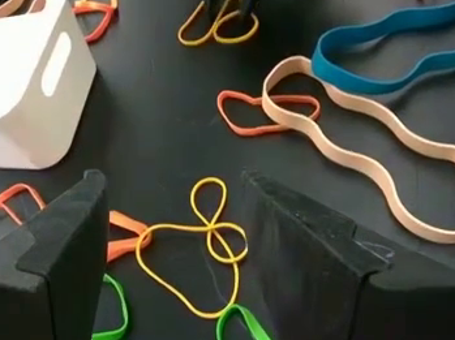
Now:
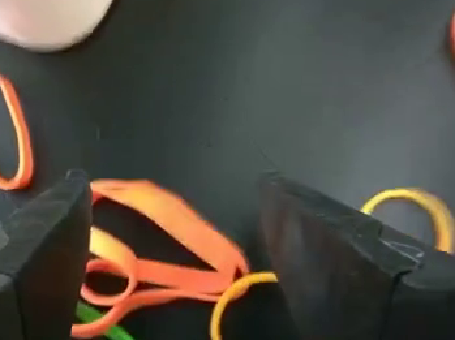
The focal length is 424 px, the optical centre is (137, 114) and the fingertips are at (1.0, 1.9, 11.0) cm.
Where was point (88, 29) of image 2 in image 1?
[65, 152]
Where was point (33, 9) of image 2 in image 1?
[38, 149]
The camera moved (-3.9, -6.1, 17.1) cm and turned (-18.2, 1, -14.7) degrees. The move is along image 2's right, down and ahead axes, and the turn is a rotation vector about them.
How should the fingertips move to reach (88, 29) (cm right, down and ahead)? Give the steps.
In image 1: (65, 152)
Lens distortion: small
Corrected for the turn = (65, 152) rotated by (18.2, -1, 14.7) degrees = (65, -5)
Parallax in y = -5 - 29 = -34 px
Pixels from centre = -5 - 114 = -119 px
Depth = (focal length * move down - pixels from centre * move ahead) / parallax = (424 * (-6.1) - (-119) * 17.1) / (-34) = (-2586.4 - (-2034.9)) / (-34) = -551.5 / (-34) = 16.2 cm
Right of the camera = (x - centre x) * depth / focal length = (88 - 137) * 16.2 / 424 = -1.9 cm
Down from the camera = (y - centre y) * depth / focal length = (29 - 114) * 16.2 / 424 = -3.2 cm
Offset = (right, down, depth) - fingertips = (-1.9, -3.2, 16.2) - (1.0, 1.9, 11.0) = (-2.9, -5.1, 5.2) cm
Between the fingers? no
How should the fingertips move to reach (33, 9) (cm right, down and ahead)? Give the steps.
In image 1: (38, 149)
Lens distortion: small, but there's too little parallax to triangulate reliably
Depth: about 14.4 cm
Right of the camera = (x - centre x) * depth / focal length = (33 - 137) * 14.4 / 424 = -3.5 cm
Down from the camera = (y - centre y) * depth / focal length = (9 - 114) * 14.4 / 424 = -3.6 cm
Offset = (right, down, depth) - fingertips = (-3.5, -3.6, 14.4) - (1.0, 1.9, 11.0) = (-4.5, -5.5, 3.4) cm
Between the fingers? no
